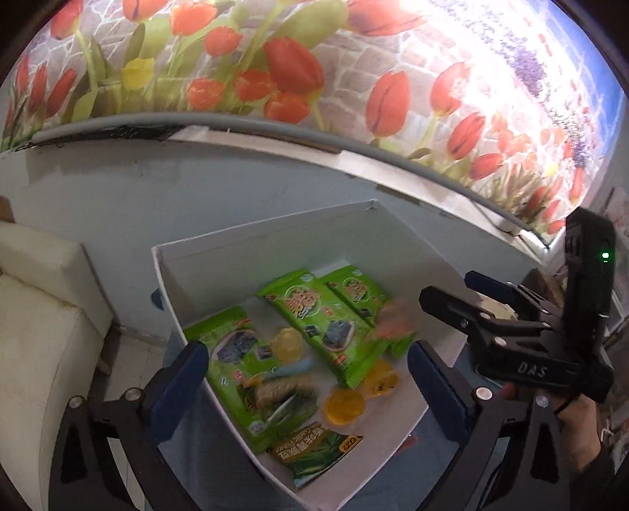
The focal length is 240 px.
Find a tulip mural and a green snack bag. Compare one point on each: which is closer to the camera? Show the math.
Tulip mural: at (451, 85), depth ≈ 21.5 cm
Green snack bag: at (333, 329), depth ≈ 25.9 cm
Compare the depths: 21.5 < 25.9
Closer to the camera: tulip mural
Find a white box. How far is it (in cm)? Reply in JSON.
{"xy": [206, 274], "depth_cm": 20.8}
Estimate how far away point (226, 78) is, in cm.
20.2
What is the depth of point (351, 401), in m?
0.223
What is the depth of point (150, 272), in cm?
46.8
